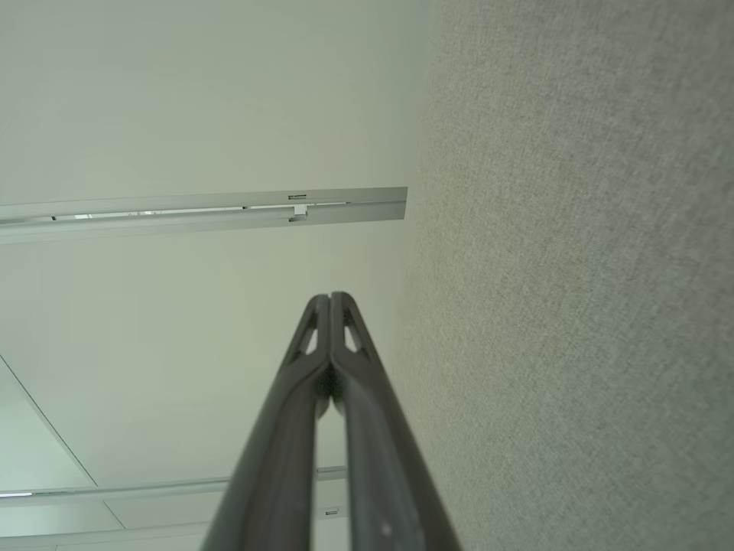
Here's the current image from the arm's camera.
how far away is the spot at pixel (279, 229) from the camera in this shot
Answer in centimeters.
74.4
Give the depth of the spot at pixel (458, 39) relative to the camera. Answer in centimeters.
27.5
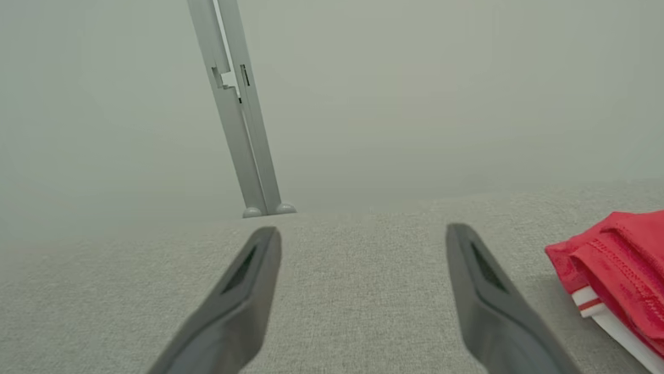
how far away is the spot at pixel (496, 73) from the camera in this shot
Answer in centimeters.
68.1
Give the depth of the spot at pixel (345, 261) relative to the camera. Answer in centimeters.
36.3
